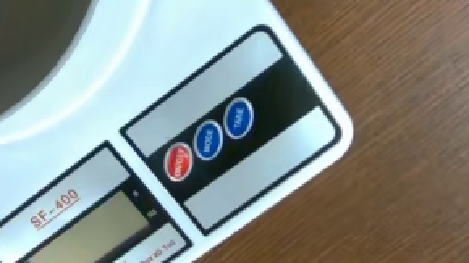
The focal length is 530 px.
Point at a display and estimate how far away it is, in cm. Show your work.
Pixel: (115, 220)
Edges: (74, 226), (98, 258)
Apparent size = √((98 − 74)² + (258 − 226)²) = 40 px
Physical size ≈ 1.7 cm
Depth = focal length × physical size / apparent size = 530 × 1.7 / 40 = 22.5 cm
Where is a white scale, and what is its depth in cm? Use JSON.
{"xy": [186, 121], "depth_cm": 20.1}
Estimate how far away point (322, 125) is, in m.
0.202
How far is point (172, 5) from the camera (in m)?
0.192
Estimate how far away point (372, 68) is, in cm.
21.4
